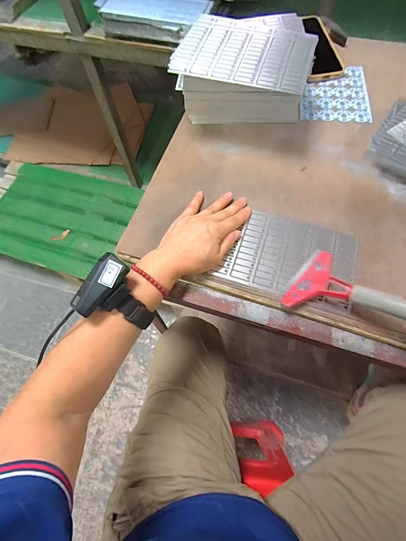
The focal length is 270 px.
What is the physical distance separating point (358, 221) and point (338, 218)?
28 millimetres

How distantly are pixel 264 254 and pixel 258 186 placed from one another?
12.1 cm

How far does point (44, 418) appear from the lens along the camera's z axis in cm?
24.8

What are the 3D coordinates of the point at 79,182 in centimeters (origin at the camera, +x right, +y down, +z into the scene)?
(-58.6, -42.1, 130.1)

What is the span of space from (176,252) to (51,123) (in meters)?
1.635

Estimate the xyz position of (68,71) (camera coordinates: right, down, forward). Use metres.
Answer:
(-0.956, -1.415, 1.940)

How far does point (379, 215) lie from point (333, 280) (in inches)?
5.81

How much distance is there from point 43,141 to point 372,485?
1.915 metres

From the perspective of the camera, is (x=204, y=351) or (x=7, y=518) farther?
(x=204, y=351)

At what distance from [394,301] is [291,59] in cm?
36.4

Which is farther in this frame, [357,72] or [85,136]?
[85,136]

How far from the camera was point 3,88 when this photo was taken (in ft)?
5.149

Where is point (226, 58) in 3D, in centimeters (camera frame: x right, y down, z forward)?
(3.5, -31.0, 39.9)

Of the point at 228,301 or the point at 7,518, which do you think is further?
the point at 228,301

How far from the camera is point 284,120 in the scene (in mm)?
485

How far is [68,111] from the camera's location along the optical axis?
154.7 cm

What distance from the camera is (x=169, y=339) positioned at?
589 millimetres

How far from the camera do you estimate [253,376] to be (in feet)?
3.344

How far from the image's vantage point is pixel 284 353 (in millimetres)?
811

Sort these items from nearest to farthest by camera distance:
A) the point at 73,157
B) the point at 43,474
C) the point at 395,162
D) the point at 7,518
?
the point at 7,518 < the point at 43,474 < the point at 395,162 < the point at 73,157

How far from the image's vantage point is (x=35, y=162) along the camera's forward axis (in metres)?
1.433

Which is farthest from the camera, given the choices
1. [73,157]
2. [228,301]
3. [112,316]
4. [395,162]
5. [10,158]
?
[73,157]

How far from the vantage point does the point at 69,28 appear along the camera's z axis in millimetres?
731
